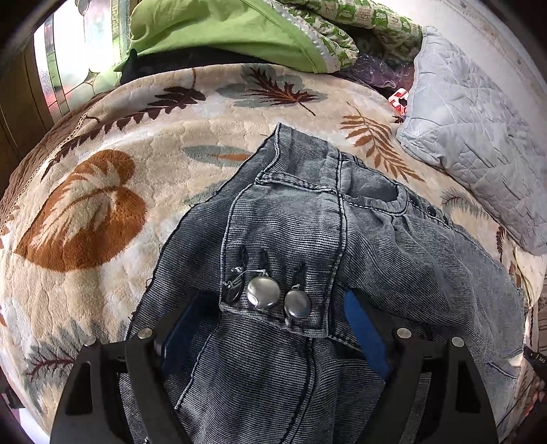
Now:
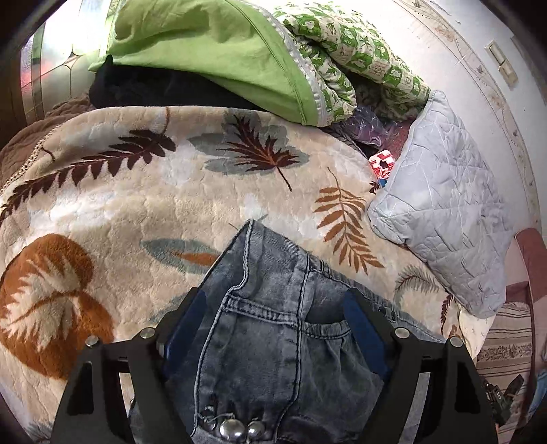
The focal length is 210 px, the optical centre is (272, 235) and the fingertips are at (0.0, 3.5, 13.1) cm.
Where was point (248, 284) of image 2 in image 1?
[281, 162]
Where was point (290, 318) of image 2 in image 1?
[328, 187]
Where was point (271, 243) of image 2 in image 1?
[299, 138]
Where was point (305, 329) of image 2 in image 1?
[347, 198]
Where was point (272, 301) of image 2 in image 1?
[309, 179]
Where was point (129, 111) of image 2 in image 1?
[161, 75]
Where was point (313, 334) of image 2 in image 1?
[356, 203]
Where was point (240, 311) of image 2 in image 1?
[275, 180]
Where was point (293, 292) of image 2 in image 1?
[329, 172]
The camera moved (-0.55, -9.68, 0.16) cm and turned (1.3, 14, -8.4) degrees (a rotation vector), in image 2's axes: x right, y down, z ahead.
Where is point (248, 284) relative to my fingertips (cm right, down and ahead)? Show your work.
Match in image 1: (281, 162)
Lens distortion: small
Without the rotation = (281, 162) rotated by (-1.3, -14, 8.4) degrees = (240, 165)
Disparity in y = 165 - 284 = -119 px
Pixels from centre = 165 - 235 = -70 px
Depth = (focal length * move down - pixels from centre * move ahead) / disparity = (210 * (-9.68) - (-70) * 0.16) / (-119) = (-2032.8 - (-11.2)) / (-119) = -2021.6 / (-119) = 17.0 cm
Right of the camera = (x - centre x) * depth / focal length = (248 - 272) * 17.0 / 210 = -1.9 cm
Down from the camera = (y - centre y) * depth / focal length = (284 - 235) * 17.0 / 210 = 4.0 cm
From the fingertips = (right, down, depth) - fingertips = (-1.9, 4.0, 17.0) - (0.0, 3.5, 13.1) = (-1.9, 0.5, 3.9) cm
Between the fingers? no
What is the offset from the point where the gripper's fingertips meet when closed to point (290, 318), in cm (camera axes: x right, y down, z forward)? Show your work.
Match in image 1: (328, 187)
Lens distortion: small
Without the rotation = (328, 187) rotated by (-1.3, -14, 8.4) degrees = (281, 198)
Disparity in y = 198 - 318 = -120 px
Pixels from centre = 198 - 235 = -37 px
Depth = (focal length * move down - pixels from centre * move ahead) / disparity = (210 * (-9.68) - (-37) * 0.16) / (-120) = (-2032.8 - (-5.92)) / (-120) = -2026.88 / (-120) = 16.9 cm
Right of the camera: about 1.5 cm
Down from the camera: about 7.1 cm
From the fingertips = (right, down, depth) - fingertips = (1.5, 7.1, 16.9) - (0.0, 3.5, 13.1) = (1.5, 3.6, 3.8) cm
Between the fingers? no
